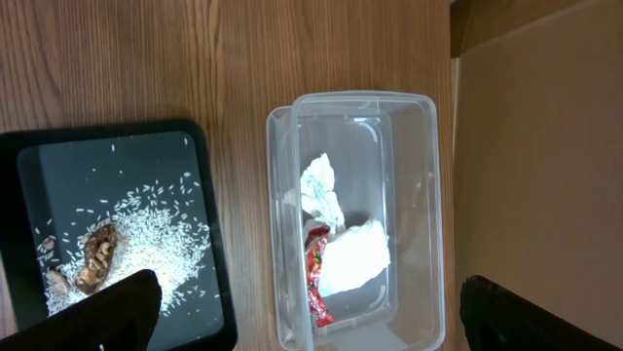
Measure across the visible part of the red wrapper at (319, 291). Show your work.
Actual span ≈ 12.7 cm
Endpoints: (317, 228), (321, 327)
Apparent span = sqrt((321 - 317)^2 + (327 - 228)^2) = 99 px
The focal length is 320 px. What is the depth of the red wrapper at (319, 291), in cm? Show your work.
Distance = focal length * actual span / apparent span = 320 * 12.7 / 99 = 41.1 cm
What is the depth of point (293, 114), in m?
0.310
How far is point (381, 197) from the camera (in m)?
0.476
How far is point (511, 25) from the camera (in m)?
0.489
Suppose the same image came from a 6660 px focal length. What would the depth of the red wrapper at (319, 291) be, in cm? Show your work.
Distance = focal length * actual span / apparent span = 6660 * 12.7 / 99 = 854.4 cm
